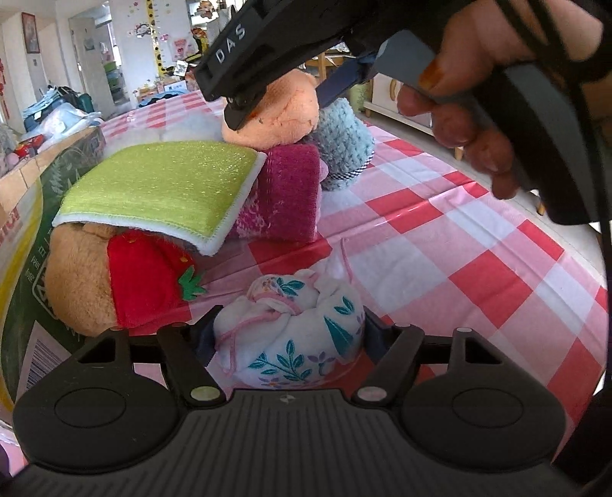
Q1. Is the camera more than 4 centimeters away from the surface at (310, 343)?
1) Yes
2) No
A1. 1)

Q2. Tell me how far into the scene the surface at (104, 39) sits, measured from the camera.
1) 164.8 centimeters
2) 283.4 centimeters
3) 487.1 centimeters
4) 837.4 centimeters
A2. 2)

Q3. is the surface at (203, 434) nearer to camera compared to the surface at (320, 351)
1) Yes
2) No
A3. 1)

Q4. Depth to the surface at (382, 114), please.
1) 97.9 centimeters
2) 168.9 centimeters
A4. 2)

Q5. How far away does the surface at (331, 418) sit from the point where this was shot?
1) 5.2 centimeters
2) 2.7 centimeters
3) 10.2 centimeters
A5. 1)

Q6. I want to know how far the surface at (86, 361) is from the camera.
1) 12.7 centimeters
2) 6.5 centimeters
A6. 2)

